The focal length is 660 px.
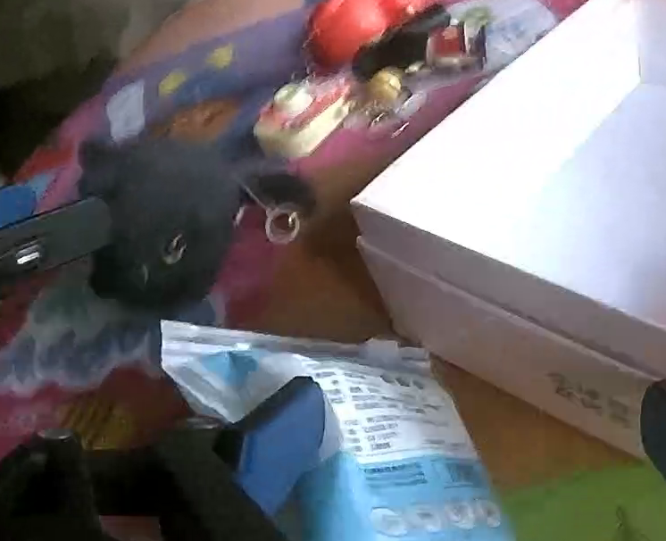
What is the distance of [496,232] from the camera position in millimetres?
263

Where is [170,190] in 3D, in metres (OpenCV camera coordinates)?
(-0.072, -0.034, 0.285)

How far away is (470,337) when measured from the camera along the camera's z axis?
213 millimetres

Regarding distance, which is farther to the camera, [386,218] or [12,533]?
[386,218]

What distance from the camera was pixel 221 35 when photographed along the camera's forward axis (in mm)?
501

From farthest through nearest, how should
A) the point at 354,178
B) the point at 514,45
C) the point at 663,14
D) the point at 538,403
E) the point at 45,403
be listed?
the point at 514,45
the point at 354,178
the point at 45,403
the point at 663,14
the point at 538,403

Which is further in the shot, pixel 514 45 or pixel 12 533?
pixel 514 45

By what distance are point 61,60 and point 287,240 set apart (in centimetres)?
149.4

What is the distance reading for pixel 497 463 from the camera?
0.204 meters

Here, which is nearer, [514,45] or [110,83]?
[514,45]

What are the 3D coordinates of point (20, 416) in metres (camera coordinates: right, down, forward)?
(-0.159, 0.073, 0.303)

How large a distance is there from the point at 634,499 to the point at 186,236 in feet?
0.675

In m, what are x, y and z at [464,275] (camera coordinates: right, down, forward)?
(0.039, 0.002, 0.194)

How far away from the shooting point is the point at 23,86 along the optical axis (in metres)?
1.829

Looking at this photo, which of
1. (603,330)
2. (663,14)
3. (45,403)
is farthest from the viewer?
(45,403)

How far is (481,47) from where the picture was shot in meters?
0.363

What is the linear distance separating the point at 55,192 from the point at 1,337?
0.158m

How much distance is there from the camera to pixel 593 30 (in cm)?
26.5

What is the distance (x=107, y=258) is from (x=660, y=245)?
0.756 ft

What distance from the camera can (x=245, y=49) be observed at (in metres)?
0.484

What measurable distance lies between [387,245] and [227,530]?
0.509ft

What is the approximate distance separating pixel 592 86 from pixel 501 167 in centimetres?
6.7

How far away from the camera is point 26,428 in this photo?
29.6 centimetres
